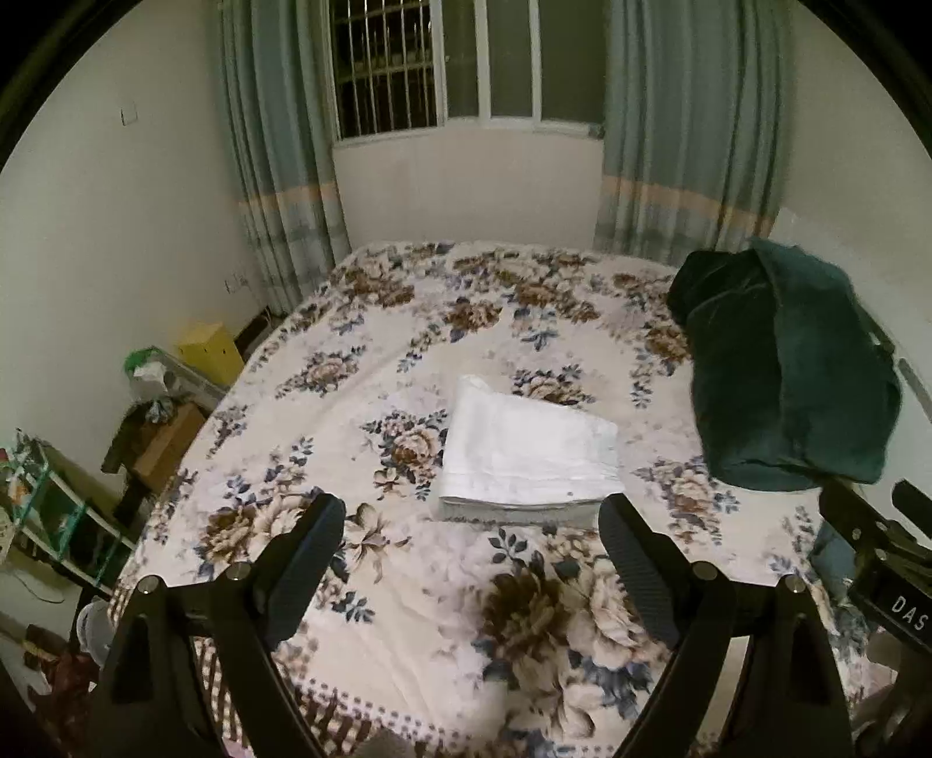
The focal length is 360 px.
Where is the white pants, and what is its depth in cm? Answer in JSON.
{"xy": [528, 452], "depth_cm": 57.6}
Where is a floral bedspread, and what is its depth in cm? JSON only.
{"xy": [408, 613], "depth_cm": 48.2}
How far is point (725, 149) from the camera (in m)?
0.950
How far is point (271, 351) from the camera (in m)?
1.017
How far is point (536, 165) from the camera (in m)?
1.342
